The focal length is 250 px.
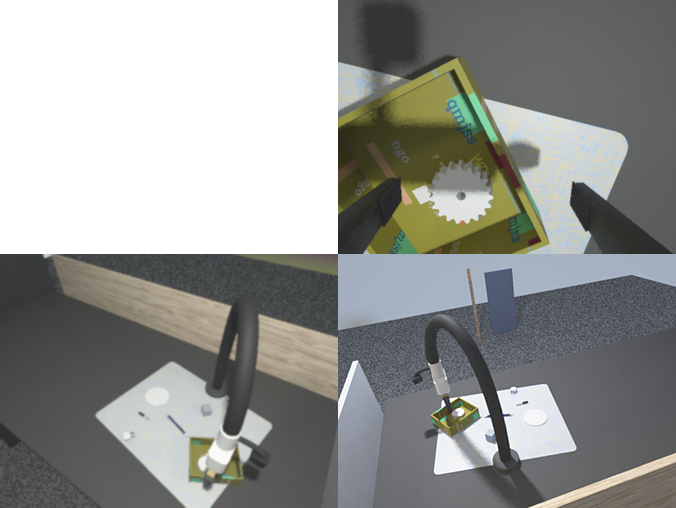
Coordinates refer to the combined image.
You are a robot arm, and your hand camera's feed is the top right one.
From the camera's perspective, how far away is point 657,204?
24.0 cm

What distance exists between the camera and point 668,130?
0.221 metres

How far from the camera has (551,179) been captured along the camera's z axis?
8.79 inches

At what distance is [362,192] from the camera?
194 mm

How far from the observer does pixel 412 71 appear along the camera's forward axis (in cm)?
19.0

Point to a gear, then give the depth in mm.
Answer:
(461, 183), 199 mm

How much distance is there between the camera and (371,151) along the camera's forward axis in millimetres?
200

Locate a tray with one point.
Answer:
(417,156)

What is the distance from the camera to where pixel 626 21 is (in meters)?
0.194

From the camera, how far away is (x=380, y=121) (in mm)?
194
